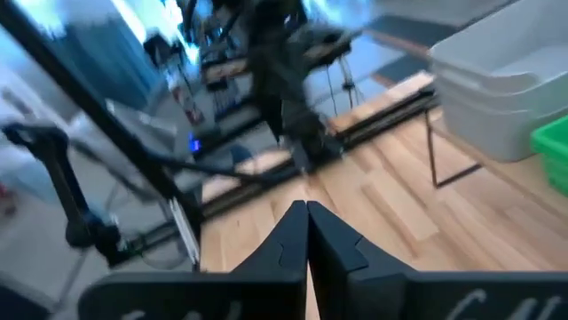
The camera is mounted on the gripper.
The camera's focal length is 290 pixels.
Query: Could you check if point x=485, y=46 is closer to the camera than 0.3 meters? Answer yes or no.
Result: No
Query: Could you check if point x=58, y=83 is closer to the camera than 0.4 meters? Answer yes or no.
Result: No
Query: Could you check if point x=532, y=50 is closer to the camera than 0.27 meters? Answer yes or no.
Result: No
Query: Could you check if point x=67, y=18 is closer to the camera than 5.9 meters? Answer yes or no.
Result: Yes
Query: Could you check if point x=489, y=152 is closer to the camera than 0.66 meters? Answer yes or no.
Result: Yes
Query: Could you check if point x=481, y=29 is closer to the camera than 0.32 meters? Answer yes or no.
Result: No
